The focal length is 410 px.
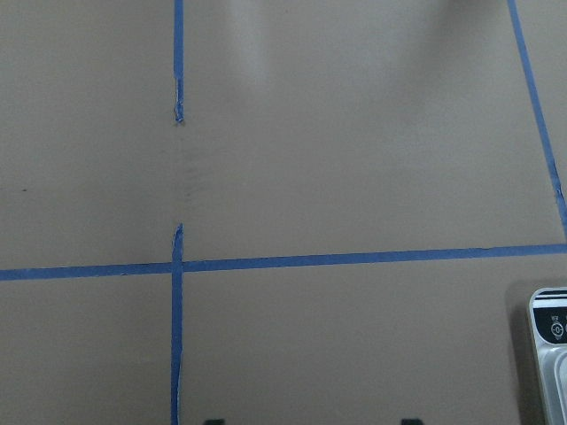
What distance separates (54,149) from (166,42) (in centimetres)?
16.2

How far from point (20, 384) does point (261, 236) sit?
0.806 ft

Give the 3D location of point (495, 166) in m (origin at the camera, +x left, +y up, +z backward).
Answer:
(-0.227, 0.052, -0.442)

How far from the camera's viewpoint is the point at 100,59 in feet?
1.433

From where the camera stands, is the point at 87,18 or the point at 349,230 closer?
the point at 349,230

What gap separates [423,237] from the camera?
41.5 centimetres

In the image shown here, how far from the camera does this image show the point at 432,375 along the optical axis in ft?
1.254

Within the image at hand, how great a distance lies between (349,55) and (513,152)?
8.22 inches

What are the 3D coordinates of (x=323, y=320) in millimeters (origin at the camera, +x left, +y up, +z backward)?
(-37, -99, -388)

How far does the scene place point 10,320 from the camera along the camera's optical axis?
0.366 m

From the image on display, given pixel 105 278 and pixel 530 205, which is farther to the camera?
pixel 530 205

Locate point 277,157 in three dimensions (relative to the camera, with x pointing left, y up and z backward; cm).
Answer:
(0.6, 6.0, -42.5)

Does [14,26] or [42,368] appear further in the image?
[14,26]

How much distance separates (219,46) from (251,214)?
194 millimetres

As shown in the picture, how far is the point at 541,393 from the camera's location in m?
0.369

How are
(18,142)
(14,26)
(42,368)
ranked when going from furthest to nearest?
1. (14,26)
2. (18,142)
3. (42,368)

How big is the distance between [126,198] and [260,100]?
0.171 m

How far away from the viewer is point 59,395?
1.161 ft

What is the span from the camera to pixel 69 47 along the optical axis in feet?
1.435

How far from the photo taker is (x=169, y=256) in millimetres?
391

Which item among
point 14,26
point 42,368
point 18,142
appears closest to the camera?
point 42,368

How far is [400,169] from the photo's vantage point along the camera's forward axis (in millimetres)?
432

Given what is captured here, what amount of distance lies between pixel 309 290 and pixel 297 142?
0.154m
